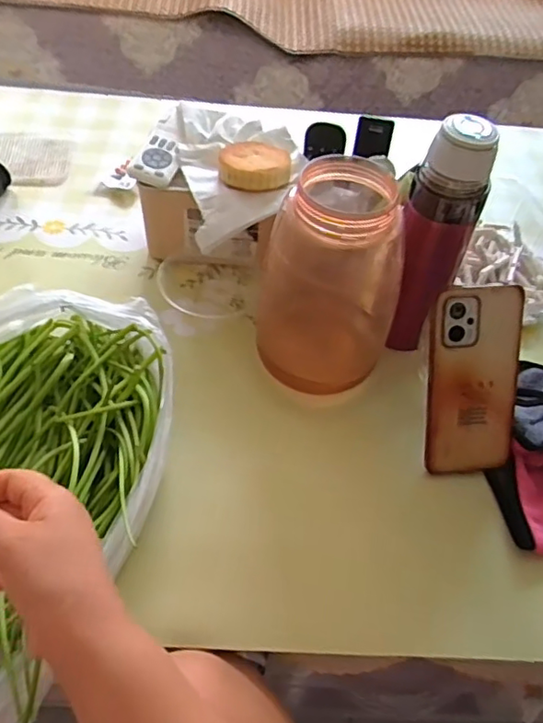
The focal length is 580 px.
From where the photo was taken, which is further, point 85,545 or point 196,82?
point 196,82

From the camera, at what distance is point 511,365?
1.605ft

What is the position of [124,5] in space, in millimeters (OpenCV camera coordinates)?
(-321, -780, 1269)

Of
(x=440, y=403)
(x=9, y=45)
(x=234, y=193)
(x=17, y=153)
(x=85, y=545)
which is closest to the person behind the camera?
(x=85, y=545)

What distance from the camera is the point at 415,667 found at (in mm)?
741

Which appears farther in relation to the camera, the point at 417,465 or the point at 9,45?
the point at 9,45

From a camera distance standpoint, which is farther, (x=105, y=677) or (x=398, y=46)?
(x=398, y=46)

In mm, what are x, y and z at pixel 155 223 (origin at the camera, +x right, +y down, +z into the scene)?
(-122, -146, 613)

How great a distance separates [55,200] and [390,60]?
917 mm

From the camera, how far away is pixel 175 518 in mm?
505

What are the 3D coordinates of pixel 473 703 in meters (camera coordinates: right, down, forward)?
(0.277, 0.469, 0.796)

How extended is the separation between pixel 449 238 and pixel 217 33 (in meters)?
0.982

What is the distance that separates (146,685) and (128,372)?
260mm

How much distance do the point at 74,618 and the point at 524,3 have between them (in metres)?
1.702

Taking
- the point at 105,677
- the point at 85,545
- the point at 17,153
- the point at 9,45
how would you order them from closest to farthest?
the point at 105,677 → the point at 85,545 → the point at 17,153 → the point at 9,45

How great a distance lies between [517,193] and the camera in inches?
30.94

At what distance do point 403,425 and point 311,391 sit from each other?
100 mm

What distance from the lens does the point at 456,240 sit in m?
0.527

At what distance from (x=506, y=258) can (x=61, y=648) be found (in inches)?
23.54

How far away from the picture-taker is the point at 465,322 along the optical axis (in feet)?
1.560

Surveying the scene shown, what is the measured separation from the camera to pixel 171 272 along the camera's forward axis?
0.653 meters

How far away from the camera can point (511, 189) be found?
0.805 meters

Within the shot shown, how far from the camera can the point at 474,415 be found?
502mm
